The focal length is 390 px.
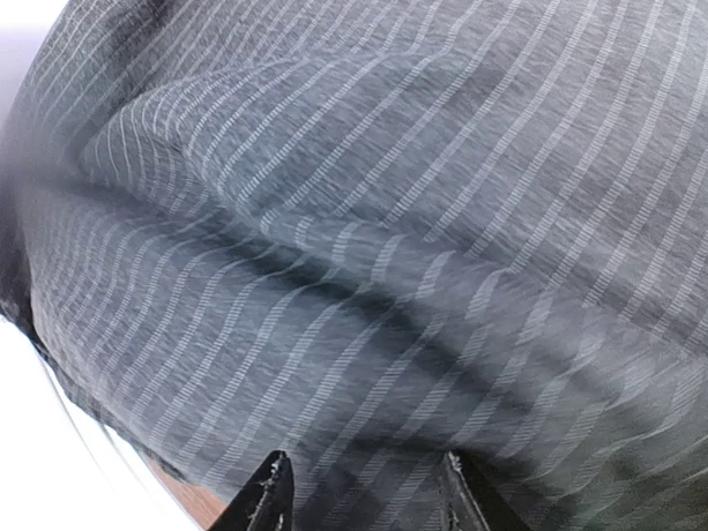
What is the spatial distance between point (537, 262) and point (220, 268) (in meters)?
0.101

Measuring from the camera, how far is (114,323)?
0.147 metres

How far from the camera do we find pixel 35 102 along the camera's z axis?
0.203 metres

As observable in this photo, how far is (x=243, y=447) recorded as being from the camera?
0.114 meters

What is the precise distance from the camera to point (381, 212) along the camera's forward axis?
0.119 metres

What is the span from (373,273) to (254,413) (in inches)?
2.29

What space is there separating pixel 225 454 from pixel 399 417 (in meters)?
0.060

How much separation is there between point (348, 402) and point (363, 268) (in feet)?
0.128

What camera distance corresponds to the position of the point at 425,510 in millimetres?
95

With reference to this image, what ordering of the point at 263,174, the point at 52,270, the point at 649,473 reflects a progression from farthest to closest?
1. the point at 52,270
2. the point at 263,174
3. the point at 649,473

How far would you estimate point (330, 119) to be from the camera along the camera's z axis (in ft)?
0.403

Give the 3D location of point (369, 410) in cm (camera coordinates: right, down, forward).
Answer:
(0.4, 4.0, 10.4)

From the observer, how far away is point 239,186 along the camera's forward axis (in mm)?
134

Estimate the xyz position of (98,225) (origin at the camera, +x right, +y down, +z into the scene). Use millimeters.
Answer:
(-125, -19, 163)

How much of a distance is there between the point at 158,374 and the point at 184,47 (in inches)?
6.70

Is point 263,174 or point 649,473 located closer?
point 649,473

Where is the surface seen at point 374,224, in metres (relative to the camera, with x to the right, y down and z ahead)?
(0.006, -0.013, 0.119)

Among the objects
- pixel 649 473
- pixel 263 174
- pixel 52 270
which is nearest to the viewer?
pixel 649 473

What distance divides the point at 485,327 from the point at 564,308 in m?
0.023

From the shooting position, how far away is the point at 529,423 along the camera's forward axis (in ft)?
0.309

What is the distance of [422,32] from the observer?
0.123m

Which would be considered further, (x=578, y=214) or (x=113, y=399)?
(x=113, y=399)

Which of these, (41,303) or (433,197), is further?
(41,303)
